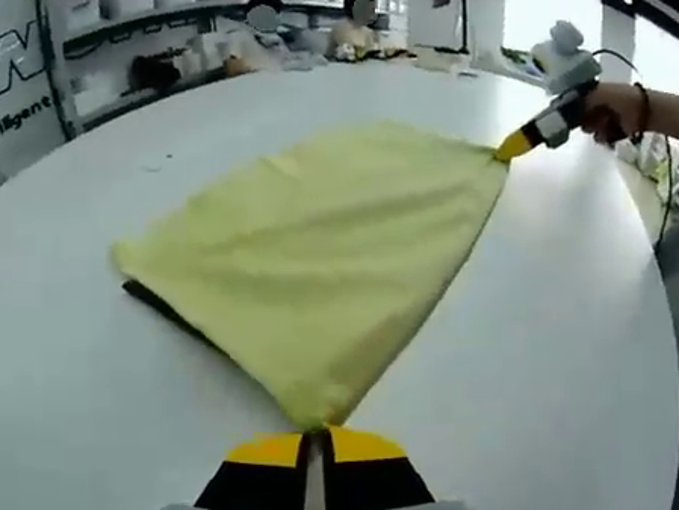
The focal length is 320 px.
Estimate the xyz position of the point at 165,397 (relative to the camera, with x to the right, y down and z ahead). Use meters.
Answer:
(-0.084, 0.068, 0.127)

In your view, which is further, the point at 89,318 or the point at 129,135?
the point at 129,135

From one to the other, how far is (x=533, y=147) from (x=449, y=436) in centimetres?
31.2

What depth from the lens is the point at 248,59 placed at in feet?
5.48

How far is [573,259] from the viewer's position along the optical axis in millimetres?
214

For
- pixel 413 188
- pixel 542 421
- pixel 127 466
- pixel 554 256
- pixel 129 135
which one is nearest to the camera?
pixel 127 466

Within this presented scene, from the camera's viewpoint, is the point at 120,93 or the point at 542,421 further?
the point at 120,93

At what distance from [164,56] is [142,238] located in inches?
109.68

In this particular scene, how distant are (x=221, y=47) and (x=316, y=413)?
8.020 feet

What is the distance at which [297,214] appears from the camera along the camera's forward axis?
0.24m

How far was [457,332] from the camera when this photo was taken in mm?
163

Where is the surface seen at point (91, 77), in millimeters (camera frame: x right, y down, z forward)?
(-1542, -1213, 1368)

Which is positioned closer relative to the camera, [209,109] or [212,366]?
[212,366]

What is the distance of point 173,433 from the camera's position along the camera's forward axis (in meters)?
0.11

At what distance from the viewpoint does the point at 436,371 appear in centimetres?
14.4

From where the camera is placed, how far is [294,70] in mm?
1007

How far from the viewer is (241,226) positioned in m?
0.23

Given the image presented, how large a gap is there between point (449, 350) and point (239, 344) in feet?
0.35

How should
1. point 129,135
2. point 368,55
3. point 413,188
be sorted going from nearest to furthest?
point 413,188 < point 129,135 < point 368,55

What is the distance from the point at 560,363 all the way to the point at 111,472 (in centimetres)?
24.0

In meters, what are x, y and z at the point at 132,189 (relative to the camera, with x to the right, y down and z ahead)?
(-0.232, -0.080, 0.305)

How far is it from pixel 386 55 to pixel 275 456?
5.519 ft

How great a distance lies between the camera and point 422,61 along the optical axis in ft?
4.07
